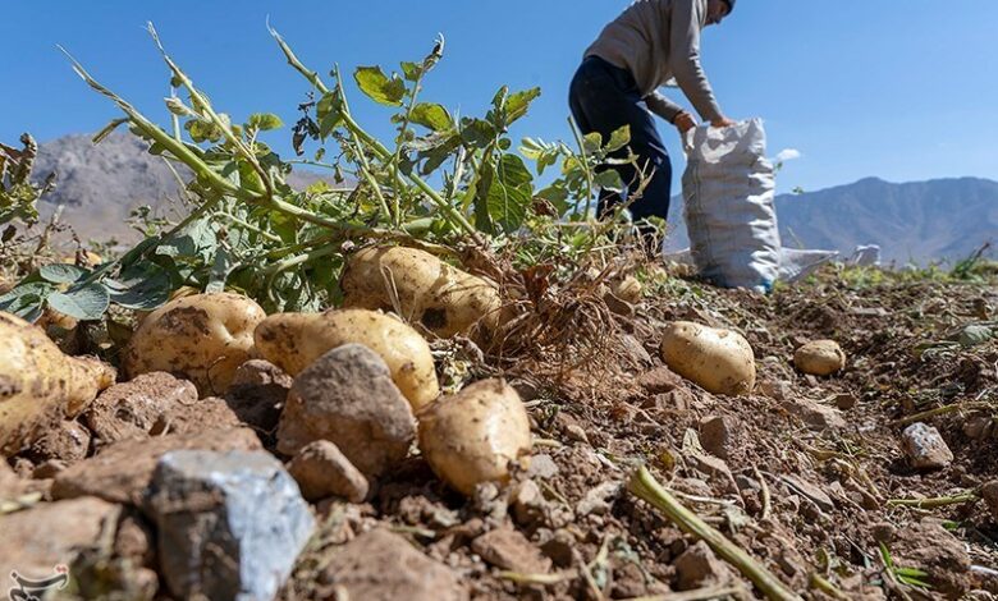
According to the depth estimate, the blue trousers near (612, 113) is 437 centimetres from the camera.
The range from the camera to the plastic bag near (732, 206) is 447 centimetres.
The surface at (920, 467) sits 234 centimetres from the camera.
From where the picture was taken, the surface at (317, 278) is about 231 centimetres away.
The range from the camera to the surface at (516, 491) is 160 centimetres.
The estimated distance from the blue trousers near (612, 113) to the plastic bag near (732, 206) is 76 centimetres.
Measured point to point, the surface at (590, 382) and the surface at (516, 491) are 58 centimetres apart.
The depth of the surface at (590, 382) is 213 centimetres.
